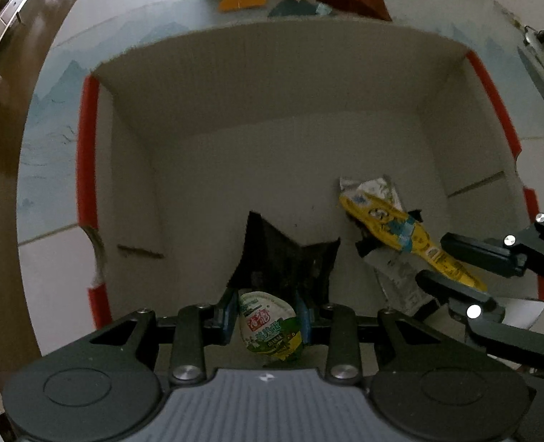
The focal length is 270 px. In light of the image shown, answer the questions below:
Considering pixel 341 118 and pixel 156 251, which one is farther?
pixel 341 118

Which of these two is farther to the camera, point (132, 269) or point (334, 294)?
point (334, 294)

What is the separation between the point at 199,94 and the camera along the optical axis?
0.17 metres

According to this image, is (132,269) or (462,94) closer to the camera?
(132,269)

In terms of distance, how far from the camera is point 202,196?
20.7cm

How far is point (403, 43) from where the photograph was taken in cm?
14.4

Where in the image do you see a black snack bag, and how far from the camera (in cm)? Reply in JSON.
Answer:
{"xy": [287, 259], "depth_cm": 17.1}

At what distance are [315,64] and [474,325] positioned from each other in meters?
0.18

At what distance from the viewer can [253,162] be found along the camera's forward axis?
0.703 feet

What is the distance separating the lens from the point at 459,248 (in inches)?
5.21

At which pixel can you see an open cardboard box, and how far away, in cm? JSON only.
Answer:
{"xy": [269, 62], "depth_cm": 15.4}

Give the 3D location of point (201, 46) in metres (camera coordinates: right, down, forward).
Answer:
(-0.039, -0.100, 0.127)

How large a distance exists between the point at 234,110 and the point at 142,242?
0.394ft

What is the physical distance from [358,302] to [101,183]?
0.20 meters

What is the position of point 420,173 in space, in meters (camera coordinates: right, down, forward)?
(0.141, -0.047, 0.226)

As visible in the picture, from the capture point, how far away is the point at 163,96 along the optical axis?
15.8 cm

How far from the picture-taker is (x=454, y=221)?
0.22 metres

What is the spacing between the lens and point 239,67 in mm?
152

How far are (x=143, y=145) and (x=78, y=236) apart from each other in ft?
0.34
